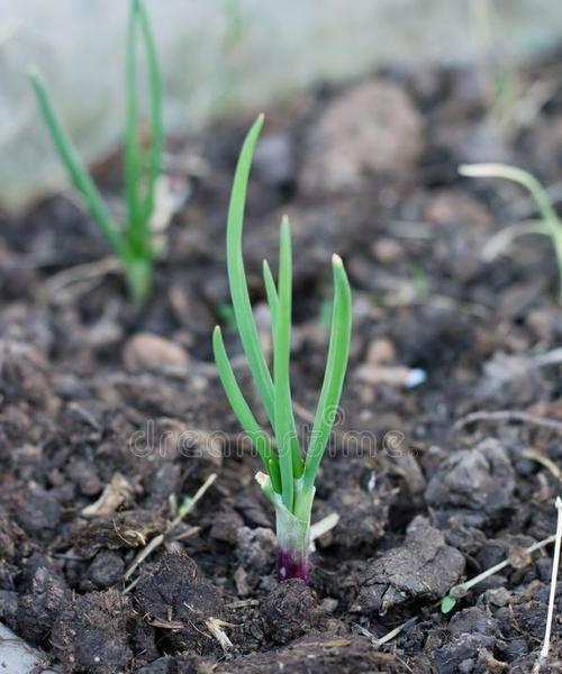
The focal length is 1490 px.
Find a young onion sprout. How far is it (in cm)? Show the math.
Position in the image: (277, 384)
Endpoints: (256, 121), (304, 580)
Apparent size = √((304 − 256)² + (580 − 121)²) = 462 px
Actual size ≈ 13.5 cm
Distance from the camera = focal length × actual size ÷ apparent size = 1490 × 13.5 ÷ 462 = 43.5 cm
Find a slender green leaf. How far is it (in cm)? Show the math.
Position in the image: (239, 274)
Endpoints: (260, 115), (273, 427)
Apparent size = √((273 − 260)² + (427 − 115)²) = 312 px
Actual size ≈ 9.1 cm
Distance from the camera = focal length × actual size ÷ apparent size = 1490 × 9.1 ÷ 312 = 43.5 cm
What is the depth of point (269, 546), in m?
0.48
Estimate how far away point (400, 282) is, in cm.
64.0
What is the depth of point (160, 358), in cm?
59.9
